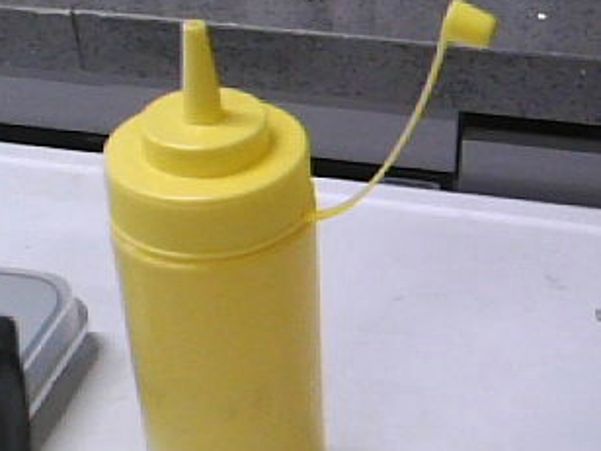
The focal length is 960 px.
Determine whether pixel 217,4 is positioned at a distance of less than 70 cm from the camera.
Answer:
yes
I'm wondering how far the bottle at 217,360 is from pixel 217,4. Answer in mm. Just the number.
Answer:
317
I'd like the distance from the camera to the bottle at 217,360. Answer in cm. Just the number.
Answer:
28.2
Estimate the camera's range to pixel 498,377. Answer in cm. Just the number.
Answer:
43.2
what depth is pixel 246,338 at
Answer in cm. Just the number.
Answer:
28.2
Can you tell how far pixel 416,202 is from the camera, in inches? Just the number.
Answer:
21.5
